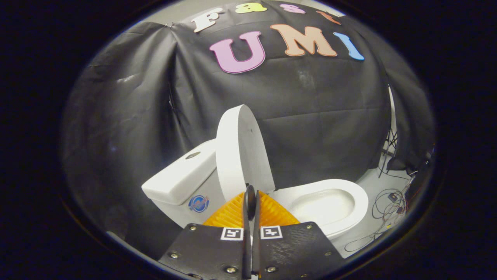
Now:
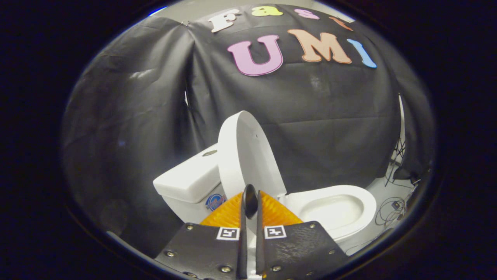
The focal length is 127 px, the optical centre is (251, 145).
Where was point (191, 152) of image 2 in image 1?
[177, 154]
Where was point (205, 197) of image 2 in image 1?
[187, 199]
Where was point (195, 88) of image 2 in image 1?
[178, 90]
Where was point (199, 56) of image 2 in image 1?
[182, 57]
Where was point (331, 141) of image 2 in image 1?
[318, 135]
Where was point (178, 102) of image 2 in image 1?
[162, 106]
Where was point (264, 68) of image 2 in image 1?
[246, 65]
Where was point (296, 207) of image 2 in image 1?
[286, 203]
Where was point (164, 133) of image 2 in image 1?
[151, 137]
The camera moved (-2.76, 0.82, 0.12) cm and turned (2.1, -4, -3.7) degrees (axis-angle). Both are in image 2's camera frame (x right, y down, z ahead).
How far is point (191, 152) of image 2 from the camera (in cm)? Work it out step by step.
Match in image 1: (177, 154)
Lens distortion: too large to triangulate
Estimated depth ≈ 60.1 cm
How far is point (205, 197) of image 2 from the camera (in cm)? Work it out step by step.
Match in image 1: (187, 199)
Lens distortion: too large to triangulate
Estimated depth ≈ 18.4 cm
